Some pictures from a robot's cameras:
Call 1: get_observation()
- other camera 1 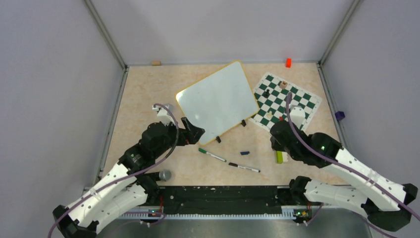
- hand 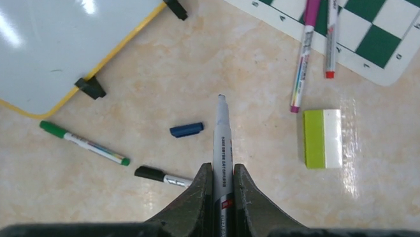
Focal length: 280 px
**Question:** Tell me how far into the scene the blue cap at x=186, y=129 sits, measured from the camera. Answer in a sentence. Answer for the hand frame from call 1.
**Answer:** The camera is 13.8 in from the blue cap at x=186, y=129.

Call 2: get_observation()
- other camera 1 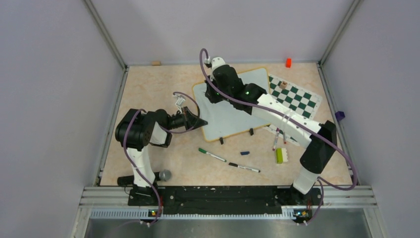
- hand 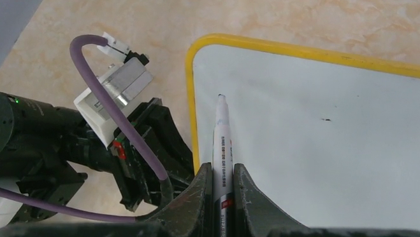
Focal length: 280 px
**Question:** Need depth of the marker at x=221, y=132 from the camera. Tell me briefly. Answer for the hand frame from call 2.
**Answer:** Around 5.7 in.

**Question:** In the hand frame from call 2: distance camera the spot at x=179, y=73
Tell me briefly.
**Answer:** 17.2 in, roughly.

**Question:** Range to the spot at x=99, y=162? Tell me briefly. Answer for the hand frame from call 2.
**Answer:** Roughly 11.0 in.

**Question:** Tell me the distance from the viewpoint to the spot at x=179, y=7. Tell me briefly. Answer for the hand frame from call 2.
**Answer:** 18.2 in.

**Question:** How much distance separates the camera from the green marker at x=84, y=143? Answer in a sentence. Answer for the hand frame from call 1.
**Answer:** That's 15.2 in.

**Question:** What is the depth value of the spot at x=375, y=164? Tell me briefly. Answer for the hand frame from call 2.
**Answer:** Depth: 7.6 in.

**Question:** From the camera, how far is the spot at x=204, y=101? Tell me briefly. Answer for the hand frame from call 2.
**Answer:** 8.5 in or so.

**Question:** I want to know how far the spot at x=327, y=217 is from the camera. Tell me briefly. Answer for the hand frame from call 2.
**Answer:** 9.7 in from the camera.

